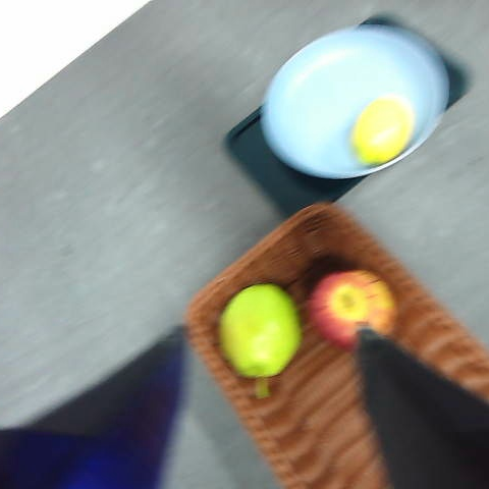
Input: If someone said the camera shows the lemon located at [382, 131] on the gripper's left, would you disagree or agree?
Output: Disagree
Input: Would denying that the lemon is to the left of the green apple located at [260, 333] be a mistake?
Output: No
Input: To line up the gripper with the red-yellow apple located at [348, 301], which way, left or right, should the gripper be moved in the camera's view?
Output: Right
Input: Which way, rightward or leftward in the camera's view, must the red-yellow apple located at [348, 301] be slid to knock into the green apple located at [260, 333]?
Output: Leftward
